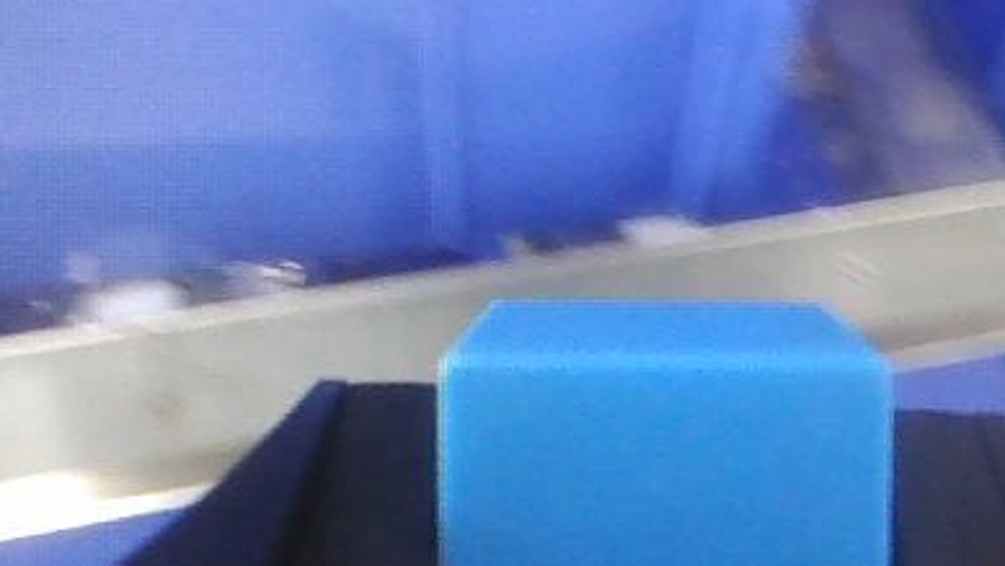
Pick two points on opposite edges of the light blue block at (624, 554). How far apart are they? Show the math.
True span ≈ 3.2 cm
Edge pixels: (445, 554), (887, 554)
Span in the image = 887 - 445 = 442 px
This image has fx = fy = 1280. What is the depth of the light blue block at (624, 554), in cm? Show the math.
Depth = focal length × true span / span in the image = 1280 × 3.2 / 442 = 9.3 cm
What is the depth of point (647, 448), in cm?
9.2
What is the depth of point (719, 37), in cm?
29.4
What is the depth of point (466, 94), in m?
0.283
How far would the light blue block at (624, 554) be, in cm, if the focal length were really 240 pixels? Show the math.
Depth = focal length × true span / span in the image = 240 × 3.2 / 442 = 1.7 cm
